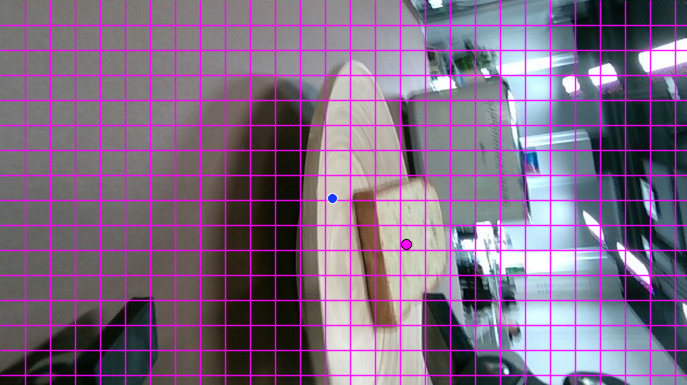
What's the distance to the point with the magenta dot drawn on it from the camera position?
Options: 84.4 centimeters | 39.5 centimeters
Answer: 39.5 centimeters
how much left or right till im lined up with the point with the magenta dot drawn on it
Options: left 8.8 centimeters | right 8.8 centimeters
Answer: right 8.8 centimeters
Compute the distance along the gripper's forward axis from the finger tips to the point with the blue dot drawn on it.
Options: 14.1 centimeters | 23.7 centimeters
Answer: 14.1 centimeters
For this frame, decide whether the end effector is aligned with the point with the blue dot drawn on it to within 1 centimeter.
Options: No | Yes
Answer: No
